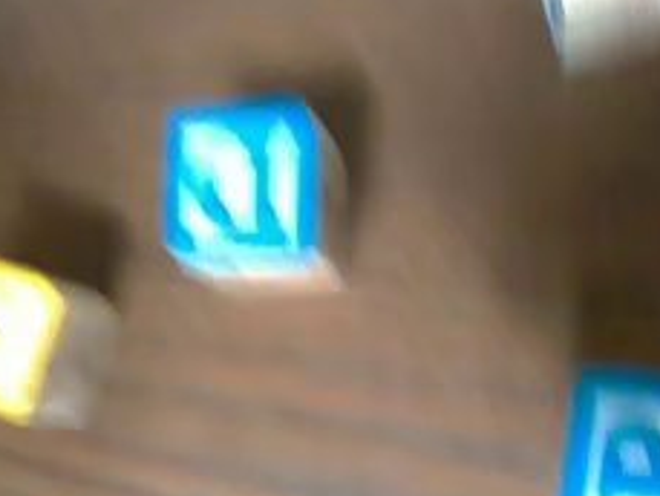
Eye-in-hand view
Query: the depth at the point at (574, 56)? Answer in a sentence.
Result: The point at (574, 56) lies at roughly 21.1 centimetres from the camera.
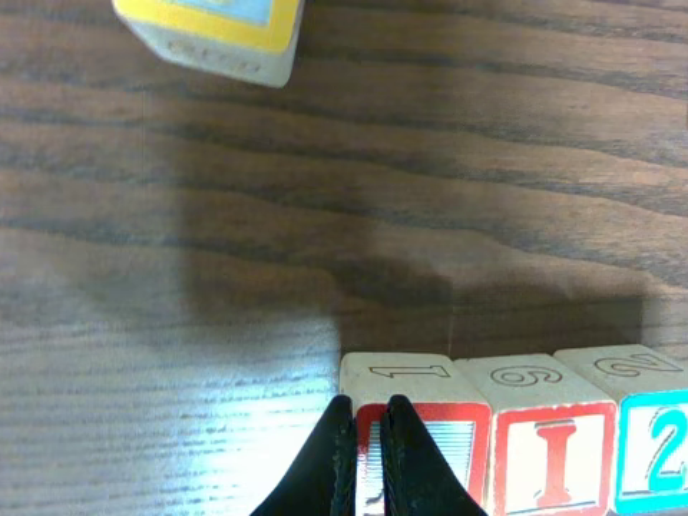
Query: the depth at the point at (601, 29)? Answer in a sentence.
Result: The point at (601, 29) lies at roughly 11.8 centimetres from the camera.
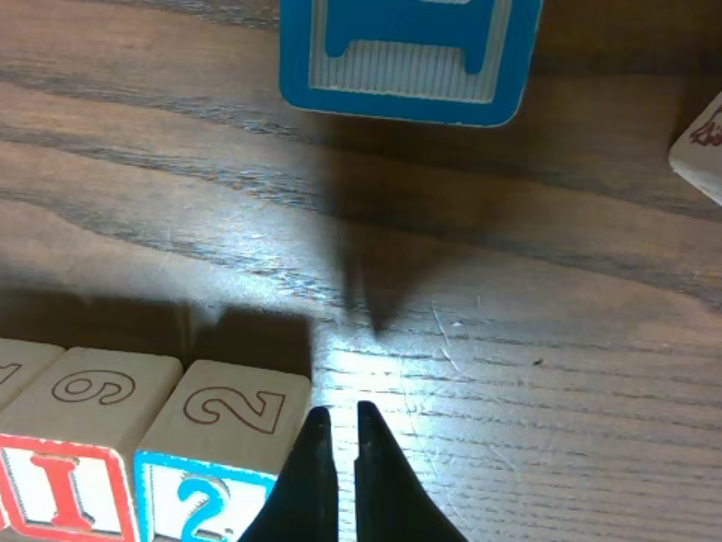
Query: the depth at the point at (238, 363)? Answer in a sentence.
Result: The point at (238, 363) lies at roughly 11.5 centimetres from the camera.
